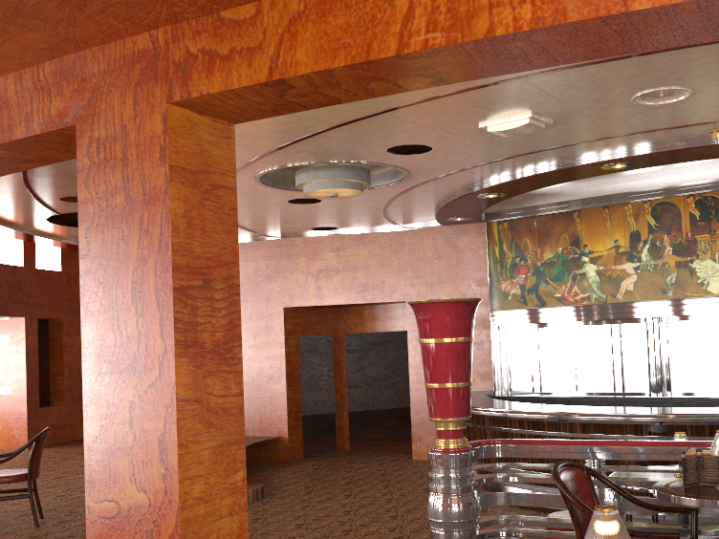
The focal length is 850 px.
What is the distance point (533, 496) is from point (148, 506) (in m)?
2.71

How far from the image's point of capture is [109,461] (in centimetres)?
226

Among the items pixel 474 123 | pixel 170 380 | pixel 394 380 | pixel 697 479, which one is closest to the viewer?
pixel 170 380

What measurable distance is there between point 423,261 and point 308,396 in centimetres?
1084

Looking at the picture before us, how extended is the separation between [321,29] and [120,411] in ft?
3.62

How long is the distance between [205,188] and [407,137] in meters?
5.30

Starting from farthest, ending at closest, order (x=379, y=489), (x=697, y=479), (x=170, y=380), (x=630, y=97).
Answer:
(x=379, y=489) > (x=630, y=97) > (x=697, y=479) > (x=170, y=380)

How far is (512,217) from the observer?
12.3 m

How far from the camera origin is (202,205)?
2294 millimetres

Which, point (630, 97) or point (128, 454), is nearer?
point (128, 454)

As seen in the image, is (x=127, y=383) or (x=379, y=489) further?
(x=379, y=489)

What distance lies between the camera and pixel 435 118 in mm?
6850

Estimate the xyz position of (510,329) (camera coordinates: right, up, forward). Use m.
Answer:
(2.24, -0.89, 12.50)

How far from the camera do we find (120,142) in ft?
7.53

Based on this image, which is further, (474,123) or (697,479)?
(474,123)

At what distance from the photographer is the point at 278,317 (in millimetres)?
13644

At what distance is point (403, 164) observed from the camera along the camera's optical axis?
8.61m

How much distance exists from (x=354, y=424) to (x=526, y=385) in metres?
7.94

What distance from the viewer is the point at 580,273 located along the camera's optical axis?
1159 centimetres

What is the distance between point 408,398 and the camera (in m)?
24.1

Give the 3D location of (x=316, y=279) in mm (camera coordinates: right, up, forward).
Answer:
(-670, -162, 13521)

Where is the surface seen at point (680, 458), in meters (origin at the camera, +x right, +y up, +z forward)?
(1.56, -0.92, 4.01)

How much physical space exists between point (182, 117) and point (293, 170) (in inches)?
295
